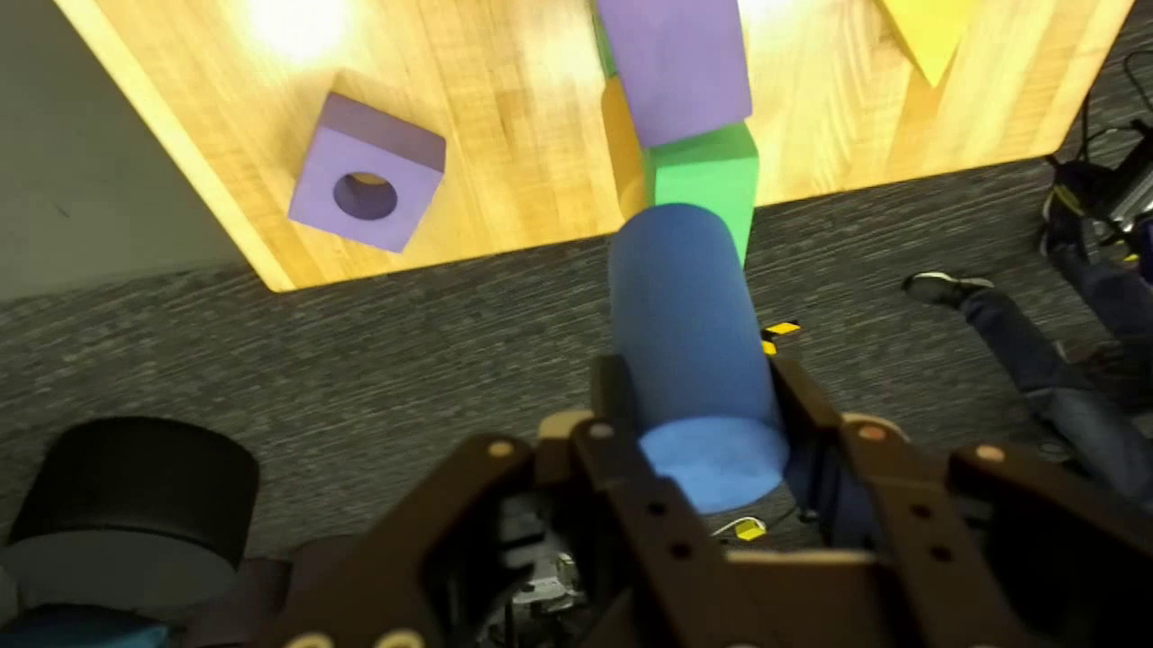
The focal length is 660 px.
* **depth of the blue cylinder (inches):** 6
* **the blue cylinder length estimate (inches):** 3
